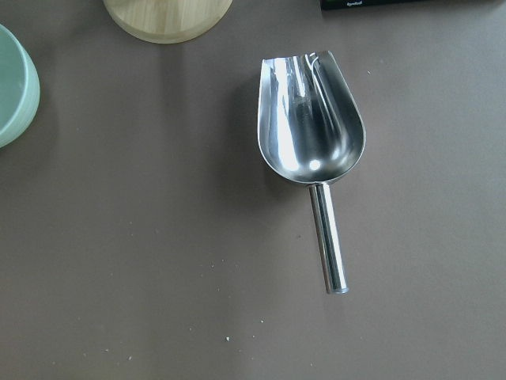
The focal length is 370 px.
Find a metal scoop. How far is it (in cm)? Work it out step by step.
Position in the image: (313, 118)
Edges: (300, 56), (334, 292)
Size in the image = sqrt((334 - 300)^2 + (292 - 56)^2) = 238 px
True size ≈ 23.4 cm
Depth = focal length * true size / size in the image = 370 * 23.4 / 238 = 36.4 cm
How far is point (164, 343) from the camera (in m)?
0.36
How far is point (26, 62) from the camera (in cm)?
33.7
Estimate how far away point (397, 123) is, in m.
0.37
